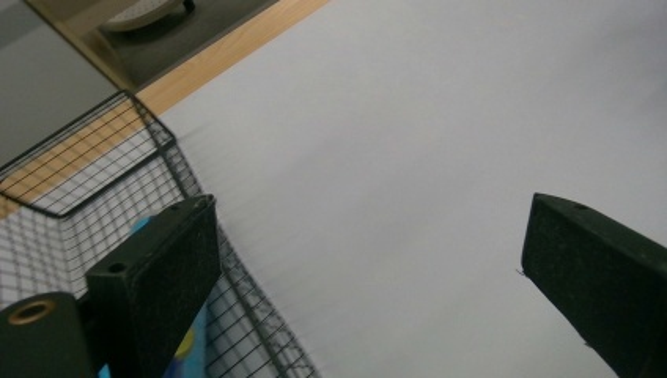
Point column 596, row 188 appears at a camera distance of 10 in.
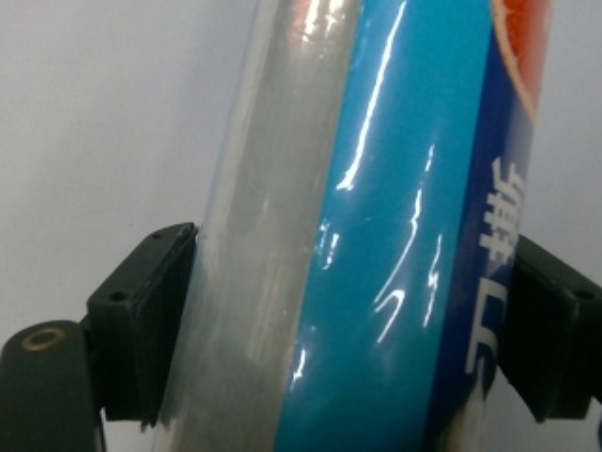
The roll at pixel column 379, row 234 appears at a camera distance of 2 in.
